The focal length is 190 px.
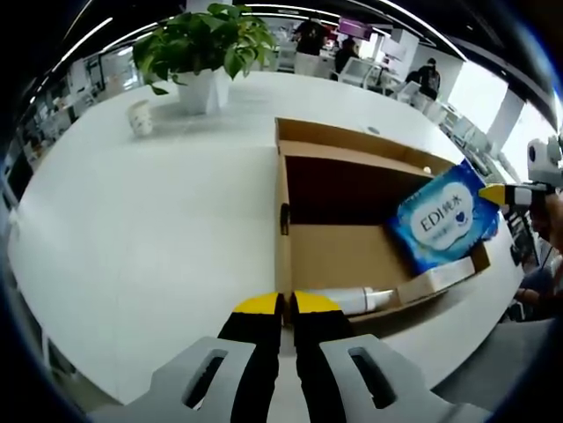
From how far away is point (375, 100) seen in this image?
0.726 meters

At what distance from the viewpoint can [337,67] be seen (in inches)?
80.06

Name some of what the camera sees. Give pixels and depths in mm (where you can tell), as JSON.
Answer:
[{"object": "potted plant", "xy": [206, 52]}, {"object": "white table", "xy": [158, 219], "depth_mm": 222}, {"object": "white tube", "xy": [352, 299], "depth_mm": 172}, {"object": "small white cup", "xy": [142, 115], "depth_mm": 295}, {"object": "open brown cardboard shoe box", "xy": [352, 219], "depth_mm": 253}]

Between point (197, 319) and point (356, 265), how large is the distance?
7.83 inches

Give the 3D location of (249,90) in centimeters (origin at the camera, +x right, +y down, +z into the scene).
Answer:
(-13.4, -42.5, 54.9)

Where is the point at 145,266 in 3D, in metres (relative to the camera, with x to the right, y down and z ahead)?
(-0.181, 0.070, 0.180)

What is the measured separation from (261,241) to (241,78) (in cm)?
76.4

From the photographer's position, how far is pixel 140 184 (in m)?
0.253

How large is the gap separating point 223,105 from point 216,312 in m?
0.500

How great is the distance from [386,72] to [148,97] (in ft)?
13.428

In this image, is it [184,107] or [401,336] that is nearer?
[401,336]

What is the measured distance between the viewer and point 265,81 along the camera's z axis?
0.641 metres

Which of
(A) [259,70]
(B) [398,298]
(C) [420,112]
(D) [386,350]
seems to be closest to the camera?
(D) [386,350]

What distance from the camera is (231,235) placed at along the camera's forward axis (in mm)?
226

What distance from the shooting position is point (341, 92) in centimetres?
68.4

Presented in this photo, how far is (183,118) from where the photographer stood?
0.397m

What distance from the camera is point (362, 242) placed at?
0.780 feet

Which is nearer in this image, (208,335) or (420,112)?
(208,335)
